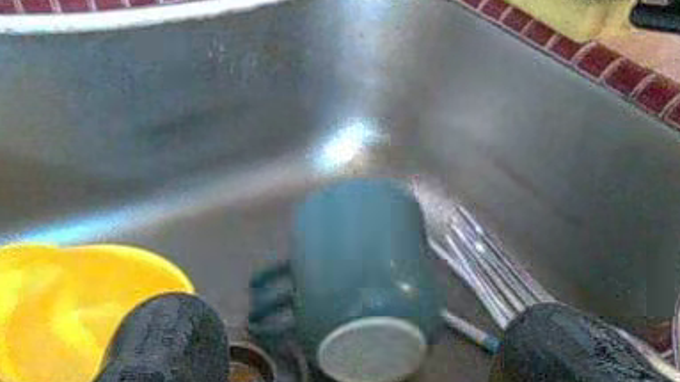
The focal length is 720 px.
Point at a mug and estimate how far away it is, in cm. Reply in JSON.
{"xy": [354, 292], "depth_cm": 36.7}
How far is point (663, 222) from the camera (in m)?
0.350
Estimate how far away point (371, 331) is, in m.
0.373
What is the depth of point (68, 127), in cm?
42.2
